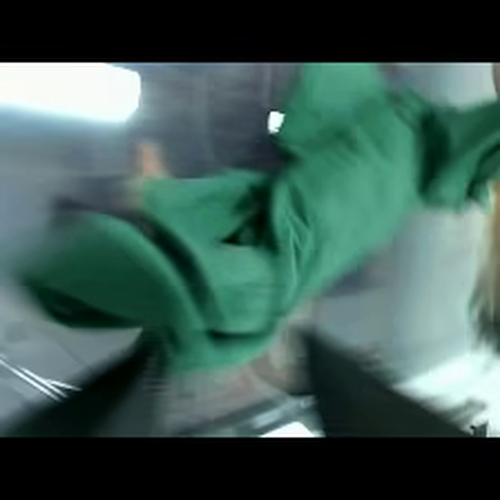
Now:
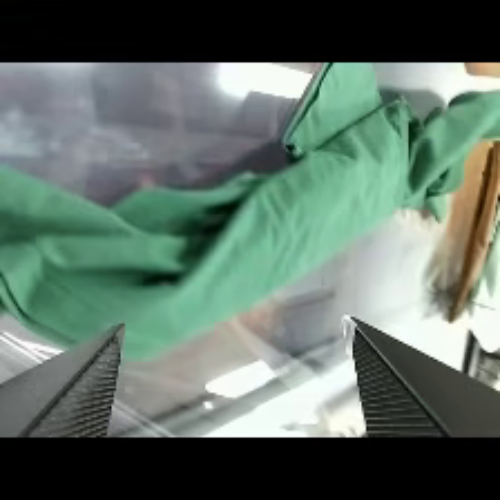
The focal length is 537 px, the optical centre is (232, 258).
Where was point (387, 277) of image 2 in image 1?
[425, 299]
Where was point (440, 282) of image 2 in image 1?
[487, 312]
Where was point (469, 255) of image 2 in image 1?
out of view
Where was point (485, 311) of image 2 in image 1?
out of view
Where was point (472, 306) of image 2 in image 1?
out of view
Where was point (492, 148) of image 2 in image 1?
out of view
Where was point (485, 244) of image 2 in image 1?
out of view
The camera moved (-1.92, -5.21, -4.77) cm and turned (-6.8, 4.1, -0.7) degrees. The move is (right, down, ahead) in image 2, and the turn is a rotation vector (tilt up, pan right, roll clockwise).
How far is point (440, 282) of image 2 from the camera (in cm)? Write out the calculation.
Match in image 1: (487, 312)
Lens distortion: small
Corrected for the turn = (487, 312) rotated by (6.8, -4.1, 0.7) degrees = (440, 250)
Disparity in y = 250 - 282 = -32 px
Pixels from centre = 250 - 258 = -8 px
Depth = (focal length * move down - pixels from centre * move ahead) / disparity = (537 * (-5.21) - (-8) * (-4.77)) / (-32) = (-2797.77 - 38.16) / (-32) = -2835.93 / (-32) = 88.6 cm
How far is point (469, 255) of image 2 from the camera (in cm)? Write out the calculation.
Match in image 1: out of view, so can't triangulate
Depth by eye ~ 94.4 cm
